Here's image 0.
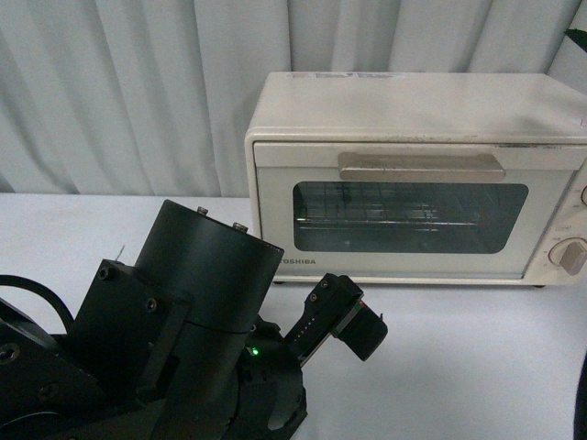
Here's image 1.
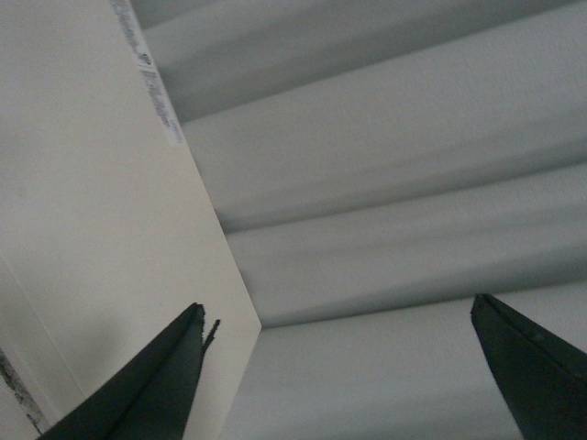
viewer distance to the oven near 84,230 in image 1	17.5 cm
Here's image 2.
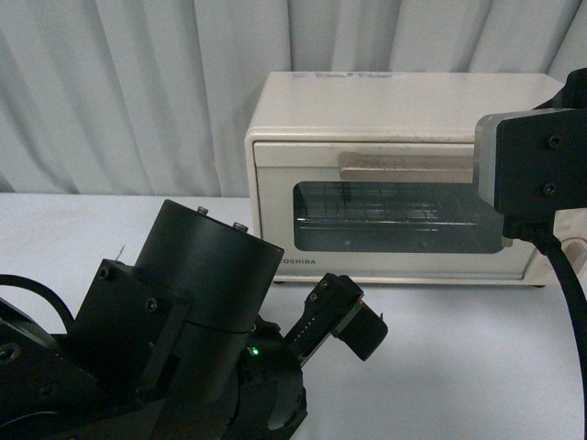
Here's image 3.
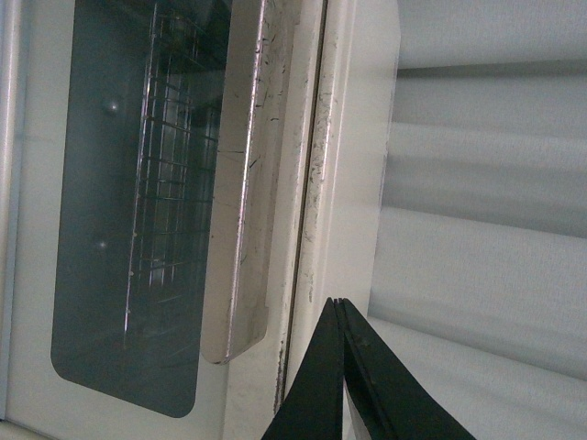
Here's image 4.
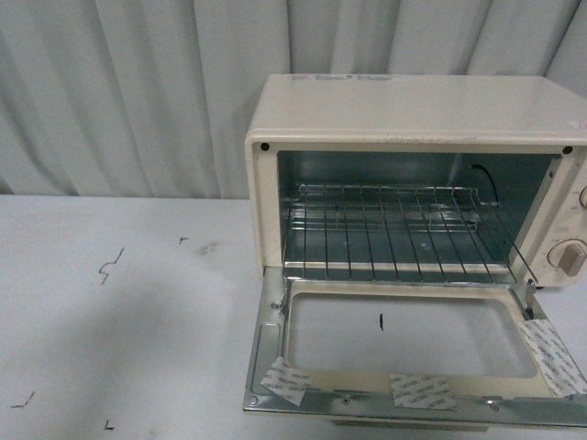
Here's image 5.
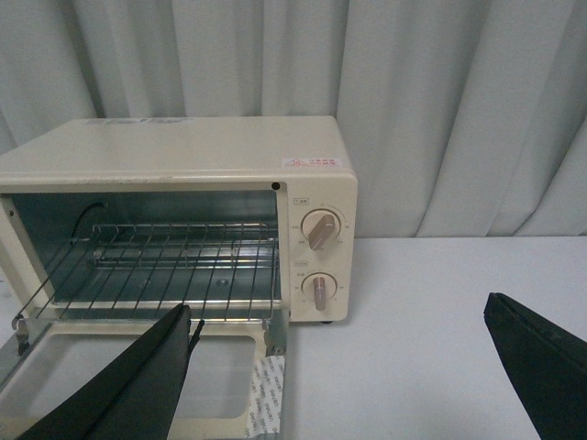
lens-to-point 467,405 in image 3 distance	29.7 cm
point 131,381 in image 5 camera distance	7.1 cm
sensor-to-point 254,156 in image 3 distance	11.4 cm
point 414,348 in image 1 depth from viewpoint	30.7 cm
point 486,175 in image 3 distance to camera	30.2 cm
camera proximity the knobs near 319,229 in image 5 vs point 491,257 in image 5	the knobs near 319,229 in image 5
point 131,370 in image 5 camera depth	7.3 cm
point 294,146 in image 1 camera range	28.7 cm
